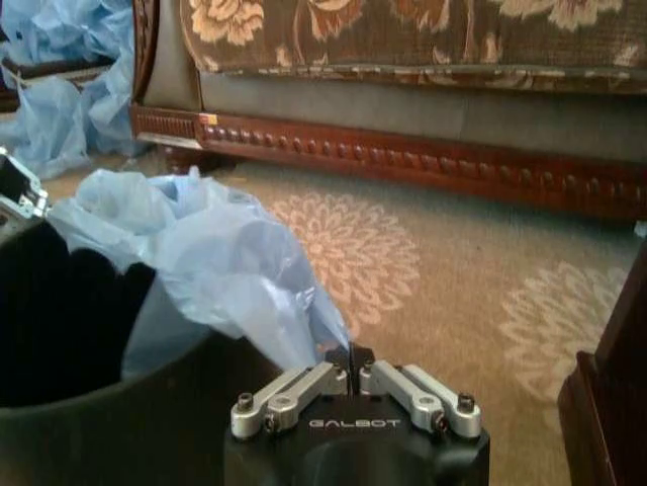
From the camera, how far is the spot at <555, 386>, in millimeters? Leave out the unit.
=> 483
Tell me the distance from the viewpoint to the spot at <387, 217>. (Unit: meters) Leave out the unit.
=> 0.825
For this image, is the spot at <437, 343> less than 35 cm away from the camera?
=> No
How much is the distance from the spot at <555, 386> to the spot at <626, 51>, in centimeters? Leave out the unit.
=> 38.9
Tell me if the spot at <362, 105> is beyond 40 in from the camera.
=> No
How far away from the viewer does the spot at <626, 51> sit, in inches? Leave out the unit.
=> 19.3
